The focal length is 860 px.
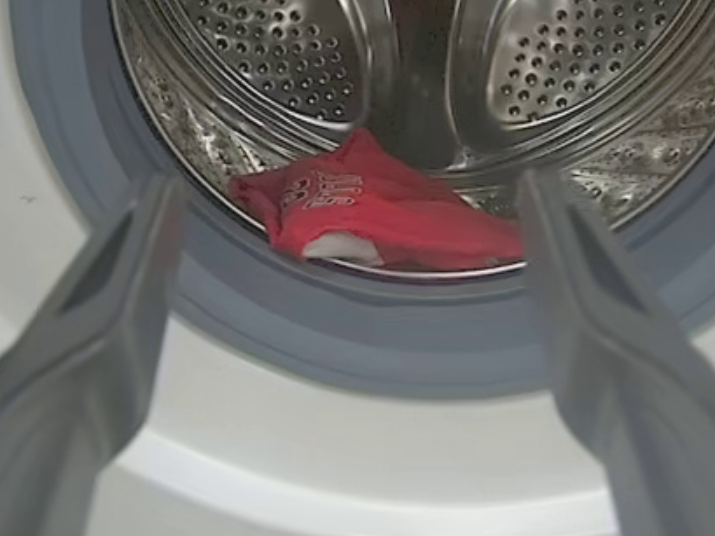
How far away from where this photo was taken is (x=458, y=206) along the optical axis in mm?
522

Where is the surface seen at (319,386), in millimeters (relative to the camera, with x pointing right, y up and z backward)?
(-19, -57, -433)

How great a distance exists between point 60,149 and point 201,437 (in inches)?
6.67

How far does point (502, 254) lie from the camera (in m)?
0.490

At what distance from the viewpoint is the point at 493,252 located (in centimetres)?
49.1

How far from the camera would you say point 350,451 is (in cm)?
45.2

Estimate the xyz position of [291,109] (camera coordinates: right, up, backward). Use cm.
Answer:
(-6.0, 13.9, -74.4)

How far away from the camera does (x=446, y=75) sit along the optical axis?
2.347ft

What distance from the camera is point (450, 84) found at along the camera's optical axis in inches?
28.36

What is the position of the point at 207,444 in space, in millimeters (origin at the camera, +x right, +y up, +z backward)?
(-77, -89, -456)

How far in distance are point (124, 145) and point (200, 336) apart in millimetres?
98

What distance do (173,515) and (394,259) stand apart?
0.175 meters

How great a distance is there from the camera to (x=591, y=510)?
0.447 metres

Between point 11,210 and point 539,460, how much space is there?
27.8 centimetres

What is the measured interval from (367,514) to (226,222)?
167 millimetres

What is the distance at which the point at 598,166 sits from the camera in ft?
2.287

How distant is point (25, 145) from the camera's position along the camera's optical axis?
1.206 ft

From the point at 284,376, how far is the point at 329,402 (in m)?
0.026
